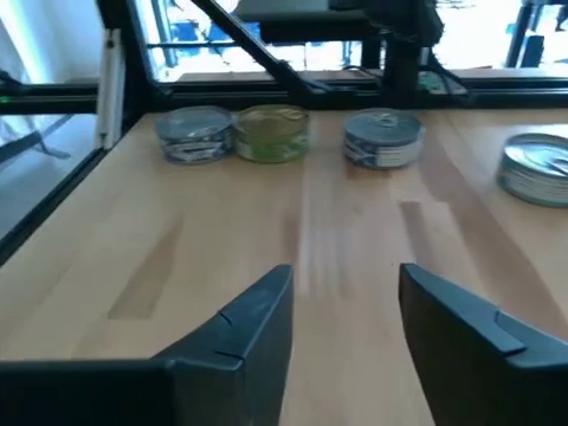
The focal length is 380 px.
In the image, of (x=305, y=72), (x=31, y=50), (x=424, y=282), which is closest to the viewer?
(x=424, y=282)

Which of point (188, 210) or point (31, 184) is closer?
point (188, 210)

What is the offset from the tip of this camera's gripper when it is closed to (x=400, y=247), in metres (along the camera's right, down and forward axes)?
(0.072, 0.009, 0.189)

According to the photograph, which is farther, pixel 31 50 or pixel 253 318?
pixel 31 50

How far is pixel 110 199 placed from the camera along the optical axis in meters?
0.377

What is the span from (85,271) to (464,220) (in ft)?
1.001

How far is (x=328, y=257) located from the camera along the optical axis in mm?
294

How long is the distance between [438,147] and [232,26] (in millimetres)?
290

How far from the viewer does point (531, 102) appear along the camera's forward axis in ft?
1.633

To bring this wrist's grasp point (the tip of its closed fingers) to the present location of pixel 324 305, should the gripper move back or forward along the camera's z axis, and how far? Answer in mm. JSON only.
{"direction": "forward", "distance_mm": 149}

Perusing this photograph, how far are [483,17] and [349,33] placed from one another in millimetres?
2516

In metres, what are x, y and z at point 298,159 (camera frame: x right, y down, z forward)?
(0.017, -0.058, 0.420)

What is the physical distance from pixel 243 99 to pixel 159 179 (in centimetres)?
19.0

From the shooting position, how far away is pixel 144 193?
381mm

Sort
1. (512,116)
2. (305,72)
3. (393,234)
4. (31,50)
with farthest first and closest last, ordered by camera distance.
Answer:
(31,50), (305,72), (512,116), (393,234)

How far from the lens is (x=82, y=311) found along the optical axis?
0.878ft

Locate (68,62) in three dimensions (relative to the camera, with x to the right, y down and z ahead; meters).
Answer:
(-1.786, -1.255, 3.342)

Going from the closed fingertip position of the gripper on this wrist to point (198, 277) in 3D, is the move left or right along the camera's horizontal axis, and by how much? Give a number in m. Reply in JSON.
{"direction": "left", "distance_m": 0.081}

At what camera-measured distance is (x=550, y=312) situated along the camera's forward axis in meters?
0.237

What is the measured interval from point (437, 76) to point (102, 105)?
1.437 feet

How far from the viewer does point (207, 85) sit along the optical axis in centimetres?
57.2

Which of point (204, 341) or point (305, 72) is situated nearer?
point (204, 341)

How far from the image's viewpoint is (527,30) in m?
2.278

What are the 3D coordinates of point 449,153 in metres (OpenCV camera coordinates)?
(0.184, -0.066, 0.414)

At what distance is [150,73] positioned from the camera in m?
0.532

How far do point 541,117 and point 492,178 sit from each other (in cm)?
18.8

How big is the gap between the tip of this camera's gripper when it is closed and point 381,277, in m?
0.175
